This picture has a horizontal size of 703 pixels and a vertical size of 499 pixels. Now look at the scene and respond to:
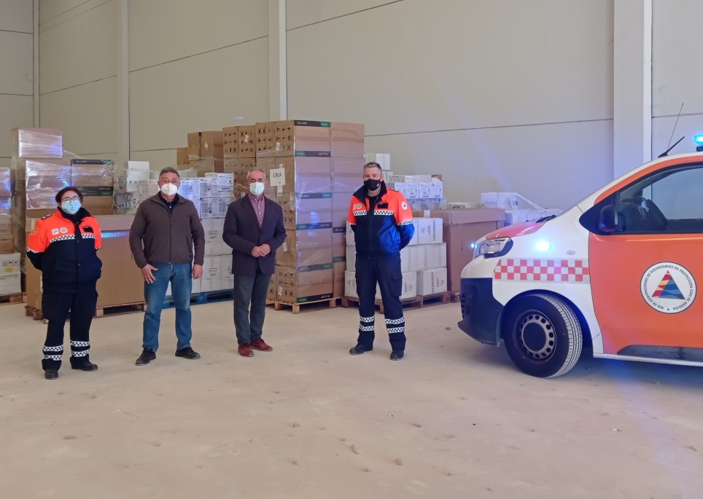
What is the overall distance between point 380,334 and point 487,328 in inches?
74.1

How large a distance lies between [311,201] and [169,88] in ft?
32.9

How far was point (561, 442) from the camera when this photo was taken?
443cm

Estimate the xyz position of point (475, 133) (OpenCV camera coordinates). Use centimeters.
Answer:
(188, -176, 1088)

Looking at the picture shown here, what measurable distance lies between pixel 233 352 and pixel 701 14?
661 cm

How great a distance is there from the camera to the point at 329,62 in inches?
520

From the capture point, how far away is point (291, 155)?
887 centimetres

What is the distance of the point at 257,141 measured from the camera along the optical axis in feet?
30.8

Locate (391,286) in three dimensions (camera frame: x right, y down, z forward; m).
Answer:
(0.37, 0.34, 6.56)

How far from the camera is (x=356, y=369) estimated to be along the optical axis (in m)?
6.22

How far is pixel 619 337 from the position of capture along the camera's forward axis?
5.50 meters

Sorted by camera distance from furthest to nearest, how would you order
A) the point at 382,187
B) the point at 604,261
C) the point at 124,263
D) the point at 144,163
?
the point at 144,163
the point at 124,263
the point at 382,187
the point at 604,261

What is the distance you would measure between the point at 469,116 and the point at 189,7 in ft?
28.8

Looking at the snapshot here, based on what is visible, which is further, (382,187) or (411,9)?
(411,9)

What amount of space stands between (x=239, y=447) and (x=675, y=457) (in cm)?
255

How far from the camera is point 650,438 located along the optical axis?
4492 mm

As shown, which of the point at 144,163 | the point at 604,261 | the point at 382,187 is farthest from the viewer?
the point at 144,163

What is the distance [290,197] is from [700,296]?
16.6ft

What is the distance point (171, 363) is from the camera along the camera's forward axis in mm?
6487

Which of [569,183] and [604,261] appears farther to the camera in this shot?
[569,183]

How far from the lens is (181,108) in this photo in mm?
17240

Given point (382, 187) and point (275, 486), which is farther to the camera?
point (382, 187)

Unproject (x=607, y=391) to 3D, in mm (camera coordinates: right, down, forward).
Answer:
(1969, 1092, 5555)
